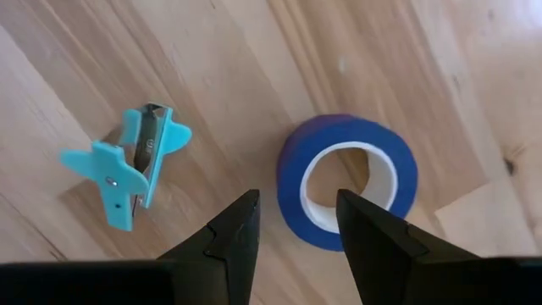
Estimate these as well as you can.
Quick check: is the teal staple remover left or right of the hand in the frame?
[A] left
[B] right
[A]
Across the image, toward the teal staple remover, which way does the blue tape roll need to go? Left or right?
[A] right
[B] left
[B]
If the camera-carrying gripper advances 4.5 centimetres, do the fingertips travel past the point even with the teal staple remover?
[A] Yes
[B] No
[A]
